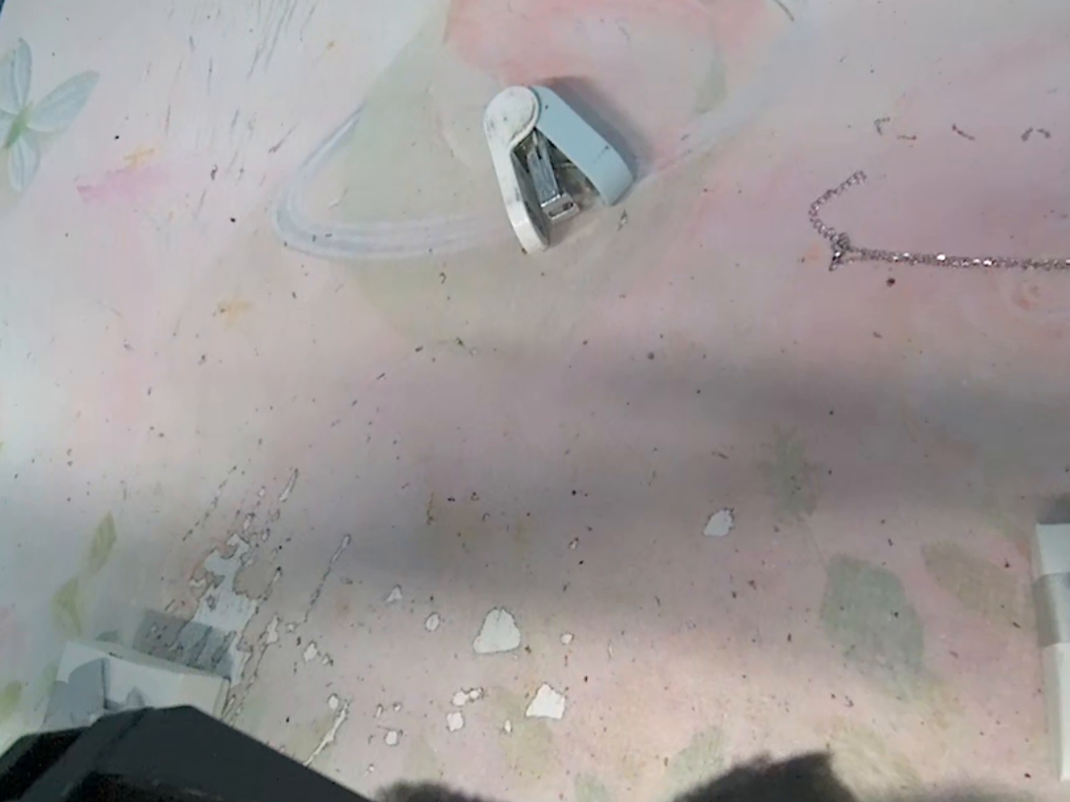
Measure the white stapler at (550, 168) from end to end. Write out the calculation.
Real span ~ 6.0 cm
Edges: (499, 92), (579, 211)
Span in pixels = sqrt((579 - 499)**2 + (211 - 92)**2) = 143 px
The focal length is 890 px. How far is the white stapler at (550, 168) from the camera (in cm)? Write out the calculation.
Distance = focal length * real span / span in pixels = 890 * 6.0 / 143 = 37.3 cm
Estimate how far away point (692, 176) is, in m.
0.383
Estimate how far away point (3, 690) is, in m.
0.473
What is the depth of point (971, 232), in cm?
33.3
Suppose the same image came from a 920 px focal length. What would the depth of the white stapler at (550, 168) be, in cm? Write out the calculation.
Distance = focal length * real span / span in pixels = 920 * 6.0 / 143 = 38.6 cm
